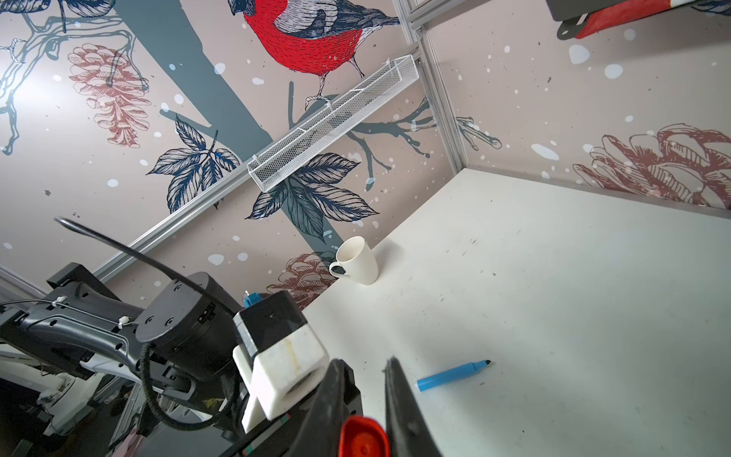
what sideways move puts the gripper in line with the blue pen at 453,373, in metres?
0.139 m right

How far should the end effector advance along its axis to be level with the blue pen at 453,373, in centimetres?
20.3 cm

